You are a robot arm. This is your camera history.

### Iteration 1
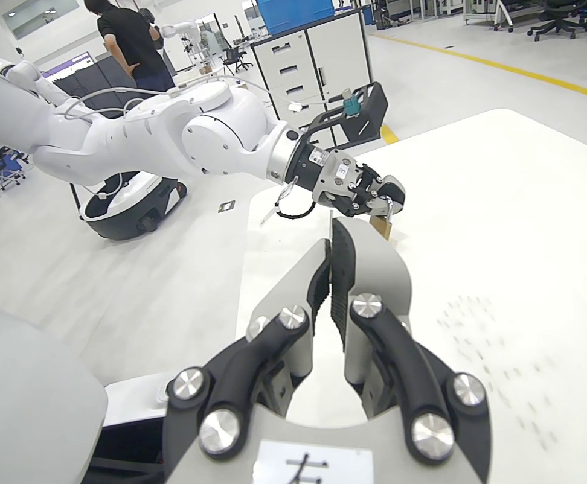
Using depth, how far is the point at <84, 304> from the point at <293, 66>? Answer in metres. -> 2.30
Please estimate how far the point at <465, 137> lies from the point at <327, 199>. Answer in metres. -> 0.36
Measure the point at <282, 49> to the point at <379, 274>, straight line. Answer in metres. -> 2.29

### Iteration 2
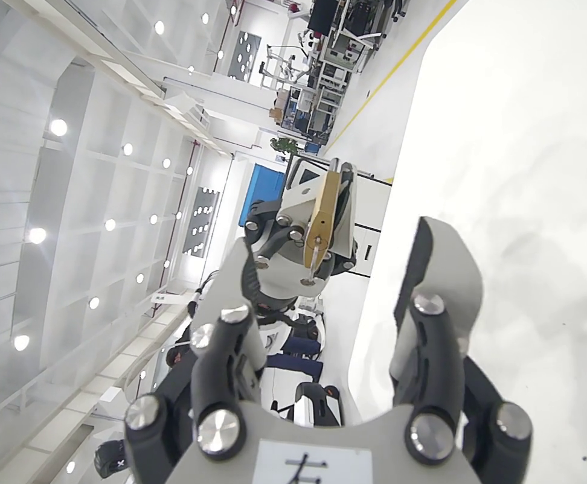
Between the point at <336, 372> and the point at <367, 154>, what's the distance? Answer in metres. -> 2.57
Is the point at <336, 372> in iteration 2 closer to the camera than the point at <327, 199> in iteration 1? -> Nope
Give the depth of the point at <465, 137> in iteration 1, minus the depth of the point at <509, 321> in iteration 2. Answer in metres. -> 0.34
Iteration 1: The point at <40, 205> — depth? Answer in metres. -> 4.14
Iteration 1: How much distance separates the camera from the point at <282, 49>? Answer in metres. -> 1.95
